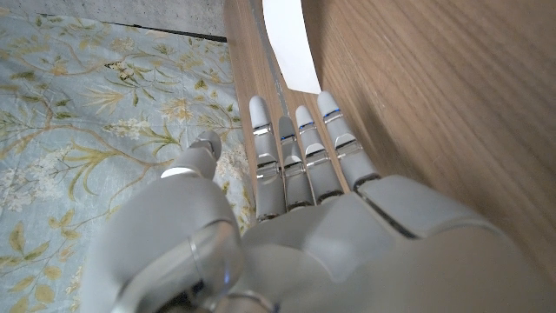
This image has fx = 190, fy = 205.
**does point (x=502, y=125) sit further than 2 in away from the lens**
yes

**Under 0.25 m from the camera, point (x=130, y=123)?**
no

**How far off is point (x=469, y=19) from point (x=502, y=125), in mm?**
73 mm

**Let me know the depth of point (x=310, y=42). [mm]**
303 mm

